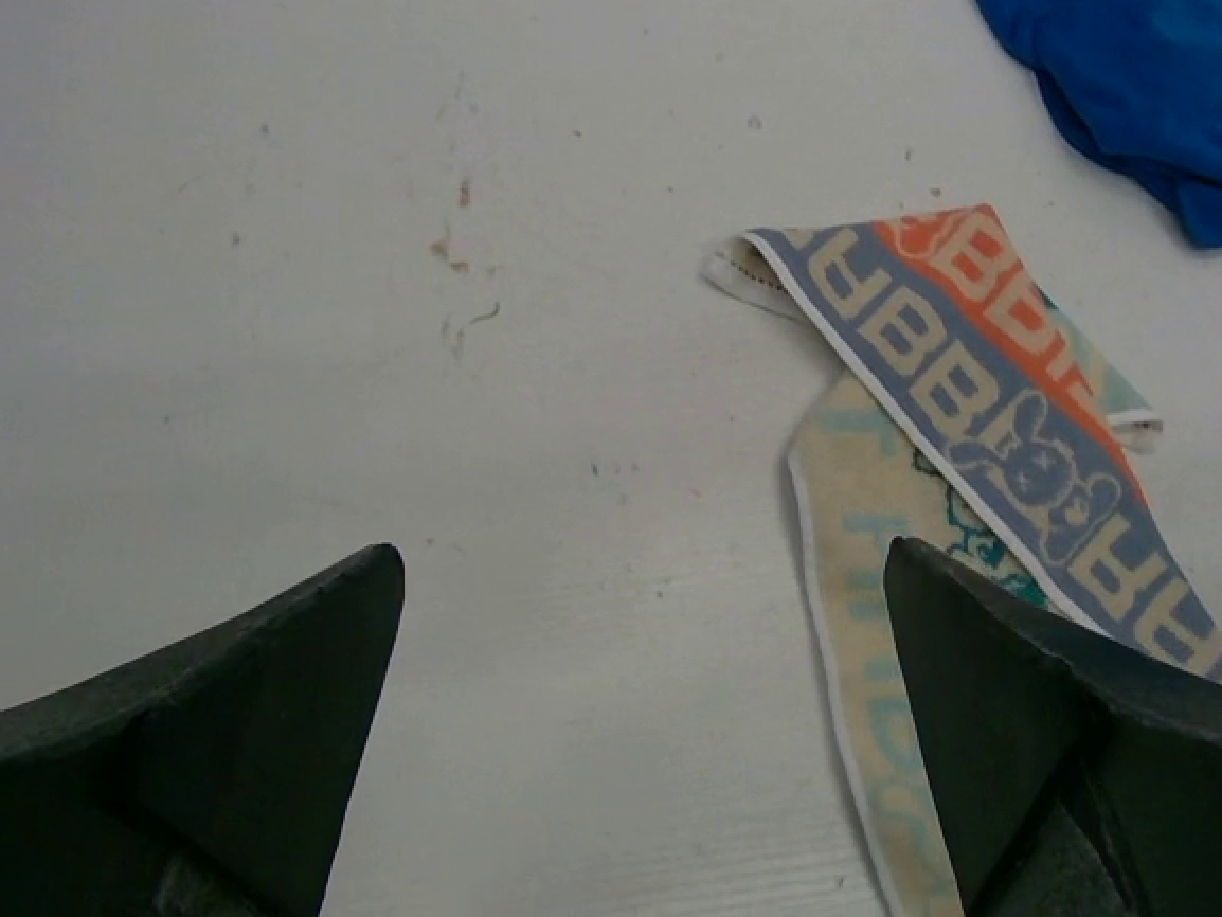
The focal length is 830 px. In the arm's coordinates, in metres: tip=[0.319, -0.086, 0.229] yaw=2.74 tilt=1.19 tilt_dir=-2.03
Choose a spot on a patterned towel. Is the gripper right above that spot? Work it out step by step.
Patterned towel: at (962, 435)
Spot straight below the gripper: (589, 642)
Gap right in the image: about 0.182 m
Gap up in the image: about 0.102 m
Image right, in the arm's axes = (cos(yaw), sin(yaw)) = (cos(2.74), sin(2.74)) = (-0.920, 0.391)
Image up, in the arm's axes = (-sin(yaw), cos(yaw)) = (-0.391, -0.920)
Move = gap right * image right + gap up * image up = 0.182 * (-0.920, 0.391) + 0.102 * (-0.391, -0.920) = (-0.207, -0.023) m
Goal = tip + move = (0.319, -0.086) + (-0.207, -0.023) = (0.112, -0.109) m
Length of the move = sqrt((-0.207)^2 + (-0.023)^2) = 0.208 m
Lined up (within 0.02 m)? 0.208 >= 0.02, so no
